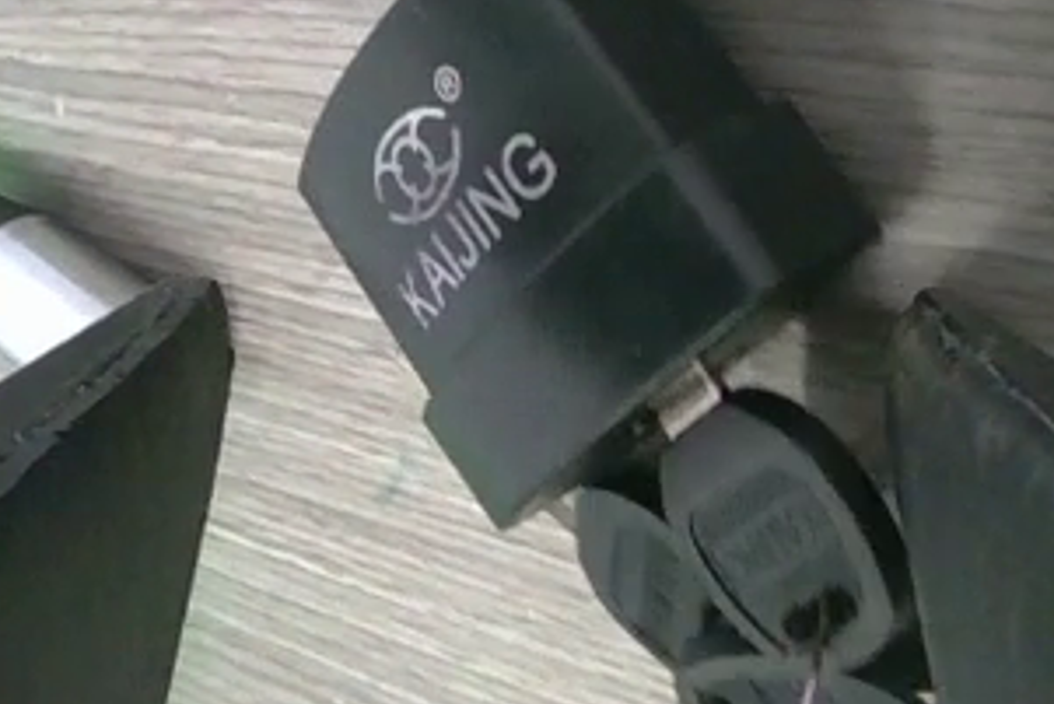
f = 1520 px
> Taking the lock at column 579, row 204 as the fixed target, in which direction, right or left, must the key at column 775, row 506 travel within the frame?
Left.
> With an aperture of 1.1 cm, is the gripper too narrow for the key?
Yes.
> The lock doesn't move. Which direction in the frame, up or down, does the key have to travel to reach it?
Up.
